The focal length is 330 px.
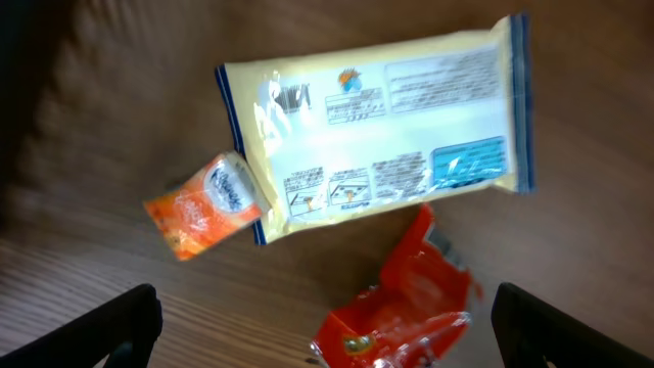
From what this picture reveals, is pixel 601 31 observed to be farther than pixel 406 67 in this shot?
Yes

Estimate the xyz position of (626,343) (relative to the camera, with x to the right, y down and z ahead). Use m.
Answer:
(0.319, 0.169, 0.350)

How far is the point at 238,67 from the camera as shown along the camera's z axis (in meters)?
0.239

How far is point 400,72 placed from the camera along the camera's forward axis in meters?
0.240

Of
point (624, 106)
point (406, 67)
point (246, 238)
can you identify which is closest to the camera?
point (406, 67)

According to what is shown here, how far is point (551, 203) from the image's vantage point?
1.009ft

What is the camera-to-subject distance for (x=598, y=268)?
1.076ft

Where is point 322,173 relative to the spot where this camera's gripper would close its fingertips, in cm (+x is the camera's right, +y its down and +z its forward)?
(-0.3, -4.3, 15.7)

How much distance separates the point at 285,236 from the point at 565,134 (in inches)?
10.47

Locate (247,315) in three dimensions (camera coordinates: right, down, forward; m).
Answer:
(-0.070, 0.114, 0.289)

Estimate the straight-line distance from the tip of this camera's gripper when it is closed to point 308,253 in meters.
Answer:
0.192

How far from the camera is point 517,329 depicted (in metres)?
0.083

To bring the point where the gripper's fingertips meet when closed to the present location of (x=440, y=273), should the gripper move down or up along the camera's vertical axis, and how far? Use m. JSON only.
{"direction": "down", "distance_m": 0.035}

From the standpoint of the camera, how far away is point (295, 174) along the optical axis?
9.88 inches

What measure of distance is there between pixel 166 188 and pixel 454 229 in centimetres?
24.7

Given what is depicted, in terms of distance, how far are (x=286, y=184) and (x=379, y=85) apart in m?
0.100

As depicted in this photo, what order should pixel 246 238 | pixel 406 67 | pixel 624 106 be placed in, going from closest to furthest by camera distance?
pixel 406 67 < pixel 246 238 < pixel 624 106

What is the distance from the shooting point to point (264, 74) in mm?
235

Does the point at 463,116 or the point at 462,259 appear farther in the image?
the point at 462,259

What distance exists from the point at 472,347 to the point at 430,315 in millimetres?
122

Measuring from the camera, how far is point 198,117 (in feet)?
0.831

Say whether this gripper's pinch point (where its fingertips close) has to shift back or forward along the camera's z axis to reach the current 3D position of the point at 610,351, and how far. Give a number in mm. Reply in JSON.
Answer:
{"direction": "back", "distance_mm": 35}

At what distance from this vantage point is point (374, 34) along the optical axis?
259 mm

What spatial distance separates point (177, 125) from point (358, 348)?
21.6 cm

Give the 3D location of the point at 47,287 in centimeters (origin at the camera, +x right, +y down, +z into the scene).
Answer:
(-22.4, 8.2, 26.2)

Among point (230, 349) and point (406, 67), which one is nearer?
point (406, 67)

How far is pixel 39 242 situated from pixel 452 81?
0.339 m
